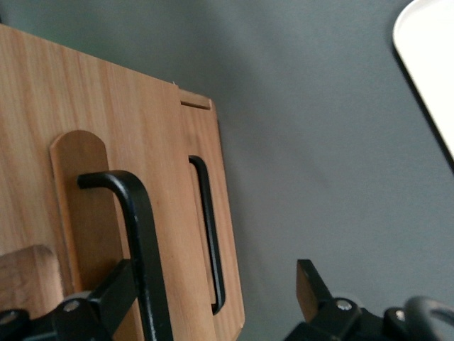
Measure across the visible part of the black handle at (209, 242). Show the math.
True size ≈ 16.3 cm
Endpoints: (197, 156), (220, 309)
Size in pixels = √((220 − 197)² + (309 − 156)²) = 155 px
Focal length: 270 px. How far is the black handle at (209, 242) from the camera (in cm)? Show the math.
Distance from the camera = focal length × true size ÷ size in pixels = 270 × 16.3 ÷ 155 = 28.4 cm
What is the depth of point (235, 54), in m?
0.376
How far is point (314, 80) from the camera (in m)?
0.342
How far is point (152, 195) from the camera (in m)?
0.207
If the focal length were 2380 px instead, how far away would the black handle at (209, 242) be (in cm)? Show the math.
Distance from the camera = focal length × true size ÷ size in pixels = 2380 × 16.3 ÷ 155 = 250.3 cm
